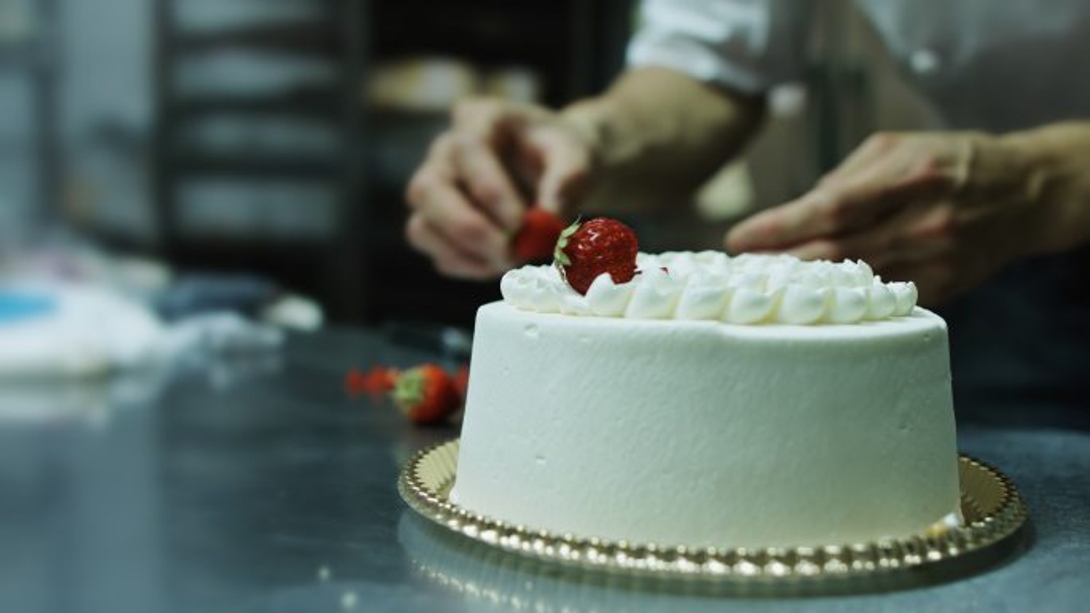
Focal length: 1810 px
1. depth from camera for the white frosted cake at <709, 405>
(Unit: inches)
Roughly 27.3 inches.
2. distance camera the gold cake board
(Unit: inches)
25.7 inches from the camera.
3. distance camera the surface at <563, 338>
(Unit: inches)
I'd estimate 27.9 inches.
